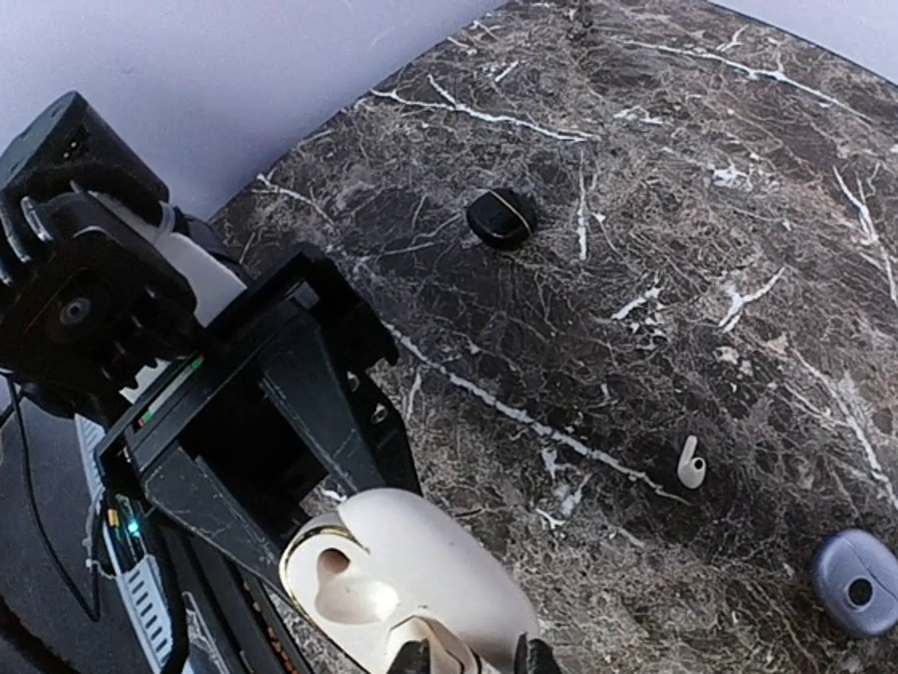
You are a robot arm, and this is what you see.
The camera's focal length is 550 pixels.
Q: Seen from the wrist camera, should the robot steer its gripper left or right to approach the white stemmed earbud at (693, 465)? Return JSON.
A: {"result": "right"}
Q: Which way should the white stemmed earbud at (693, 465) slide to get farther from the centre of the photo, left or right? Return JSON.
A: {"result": "right"}
